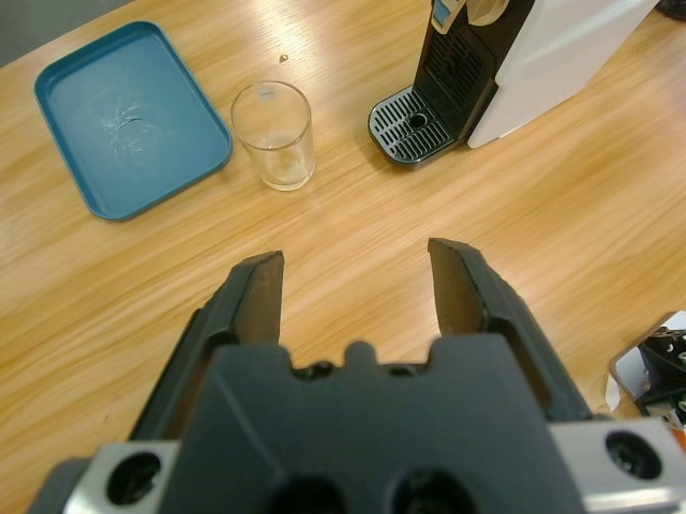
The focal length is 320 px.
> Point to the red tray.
No red tray visible.
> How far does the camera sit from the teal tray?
Approximately 37.0 cm.
